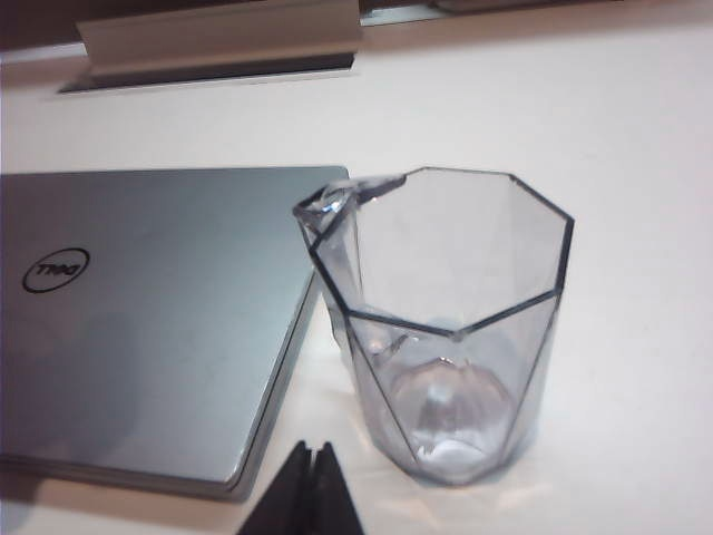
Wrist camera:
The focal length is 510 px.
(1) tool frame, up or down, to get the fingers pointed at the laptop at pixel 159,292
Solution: It's down.
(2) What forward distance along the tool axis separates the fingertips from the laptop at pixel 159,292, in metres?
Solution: I'd say 0.17 m.
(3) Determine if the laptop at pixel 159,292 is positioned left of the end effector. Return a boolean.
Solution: true
